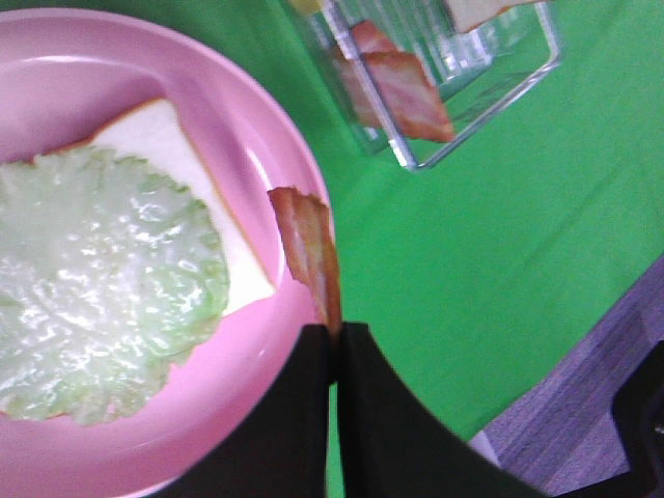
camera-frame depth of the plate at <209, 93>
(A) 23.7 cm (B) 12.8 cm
A
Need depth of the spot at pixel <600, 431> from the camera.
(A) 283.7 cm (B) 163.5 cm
B
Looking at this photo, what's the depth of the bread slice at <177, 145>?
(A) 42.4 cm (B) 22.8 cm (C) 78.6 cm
B
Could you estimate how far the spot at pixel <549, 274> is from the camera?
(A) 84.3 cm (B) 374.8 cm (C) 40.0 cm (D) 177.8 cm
C
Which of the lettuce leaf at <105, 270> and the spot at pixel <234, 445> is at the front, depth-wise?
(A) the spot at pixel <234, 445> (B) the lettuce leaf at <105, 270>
A
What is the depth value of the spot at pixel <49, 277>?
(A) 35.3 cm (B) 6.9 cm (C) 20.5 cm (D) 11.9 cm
C
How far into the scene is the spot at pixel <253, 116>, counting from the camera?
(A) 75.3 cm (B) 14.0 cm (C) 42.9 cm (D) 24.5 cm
D
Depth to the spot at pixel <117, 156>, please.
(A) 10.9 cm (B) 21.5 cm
B
